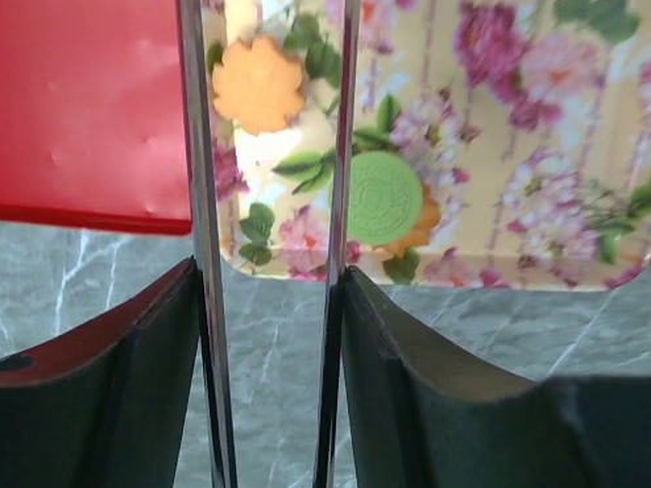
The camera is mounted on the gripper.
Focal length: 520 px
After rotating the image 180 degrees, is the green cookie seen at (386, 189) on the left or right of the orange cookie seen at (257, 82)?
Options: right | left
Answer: left
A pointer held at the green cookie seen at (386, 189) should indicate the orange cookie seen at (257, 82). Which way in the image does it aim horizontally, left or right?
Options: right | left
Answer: left
